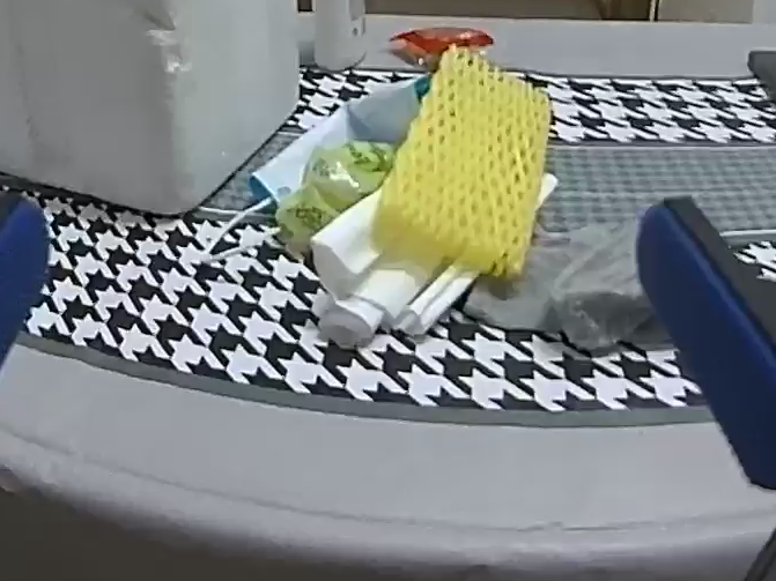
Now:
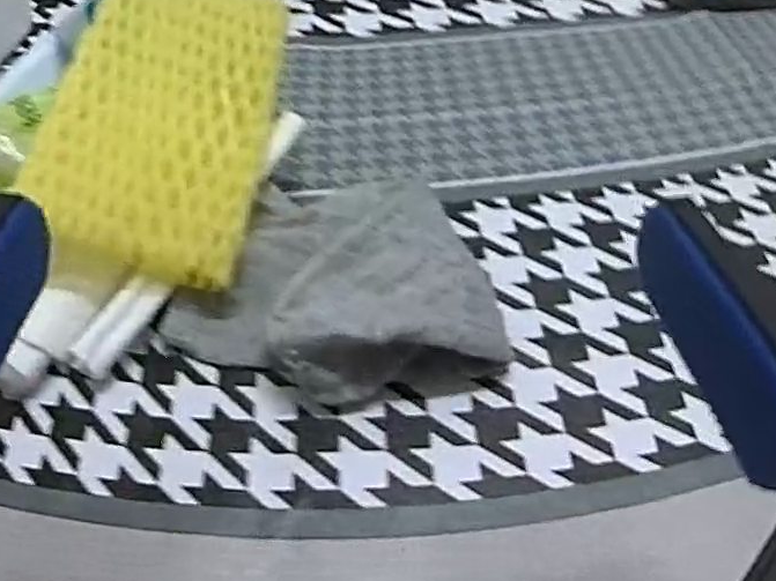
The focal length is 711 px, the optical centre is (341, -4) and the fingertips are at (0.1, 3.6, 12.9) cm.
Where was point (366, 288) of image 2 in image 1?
[608, 282]
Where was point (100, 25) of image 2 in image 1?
[435, 95]
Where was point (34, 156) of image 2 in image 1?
[398, 175]
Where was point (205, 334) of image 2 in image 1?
[496, 308]
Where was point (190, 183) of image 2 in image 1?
[499, 204]
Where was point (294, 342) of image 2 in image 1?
[579, 297]
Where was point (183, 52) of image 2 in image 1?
[490, 121]
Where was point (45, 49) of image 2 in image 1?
[337, 118]
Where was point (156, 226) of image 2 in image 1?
[478, 229]
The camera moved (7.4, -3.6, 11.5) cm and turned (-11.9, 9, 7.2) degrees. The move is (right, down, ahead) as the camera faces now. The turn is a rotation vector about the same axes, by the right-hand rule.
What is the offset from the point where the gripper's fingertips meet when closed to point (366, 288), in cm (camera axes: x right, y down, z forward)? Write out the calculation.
Same point in image 1: (608, 282)
Lens distortion: too large to triangulate
Depth ~ 19.7 cm
Right of the camera ~ 0.8 cm
Down from the camera ~ 8.6 cm
Offset = (right, down, depth) - fingertips = (0.8, 8.6, 19.7) - (0.1, 3.6, 12.9) = (0.7, 5.0, 6.8) cm
Between the fingers? no
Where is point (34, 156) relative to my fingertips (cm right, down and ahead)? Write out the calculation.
Same point in image 1: (398, 175)
Lens distortion: too large to triangulate
Depth ~ 19.7 cm
Right of the camera ~ -9.3 cm
Down from the camera ~ 4.8 cm
Offset = (right, down, depth) - fingertips = (-9.3, 4.8, 19.7) - (0.1, 3.6, 12.9) = (-9.4, 1.2, 6.8) cm
Between the fingers? no
